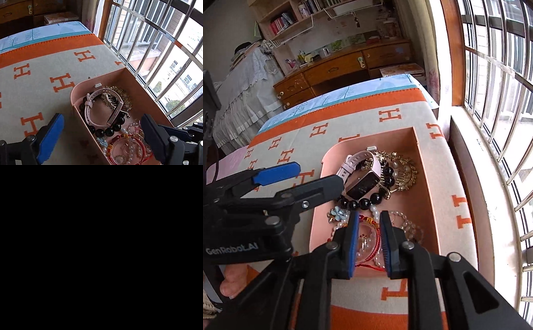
Operator: Estimate the camera's range to the pink tray at pixel (x=141, y=92). No need to be exact.
Robot: 21 cm.
Operator: Where along the depth axis is the pink watch at pixel (x=88, y=107), counting from the camera? No need to be exact.
Robot: 18 cm.
Operator: Compute the norm of the vector from the pink tray at pixel (x=141, y=92) to the pink watch at pixel (x=88, y=107). No need to be exact.
Robot: 10 cm.
Operator: Based on this photo, what's the distance between the spot at pixel (x=179, y=56) and the spot at pixel (x=35, y=17)? No need to be exact.
Robot: 112 cm.
Operator: Check whether the spot at pixel (x=179, y=56) lies at a greater depth than the spot at pixel (x=123, y=89).
Robot: Yes.
Operator: I need to know which is nearer the camera, the spot at pixel (x=35, y=17) or the spot at pixel (x=94, y=1).
Robot: The spot at pixel (x=94, y=1).
Operator: What's the camera depth reading for the spot at pixel (x=119, y=62)? No need to be exact.
Robot: 32 cm.
